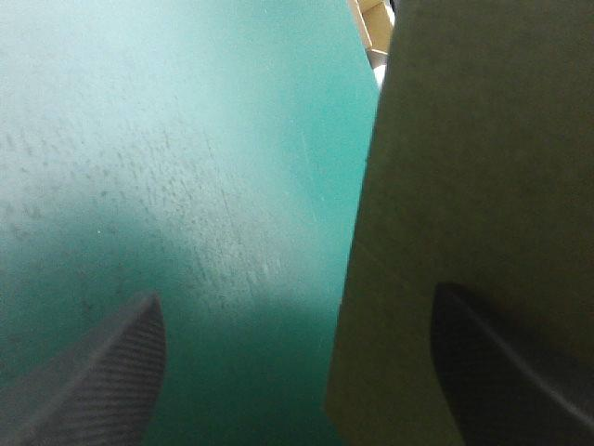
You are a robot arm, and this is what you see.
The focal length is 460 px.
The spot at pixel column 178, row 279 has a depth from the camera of 0.35 metres.
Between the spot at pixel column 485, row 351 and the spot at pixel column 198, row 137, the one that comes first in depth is the spot at pixel column 485, row 351.
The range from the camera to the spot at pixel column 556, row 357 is 0.08 metres.
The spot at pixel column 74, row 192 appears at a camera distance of 0.31 metres.
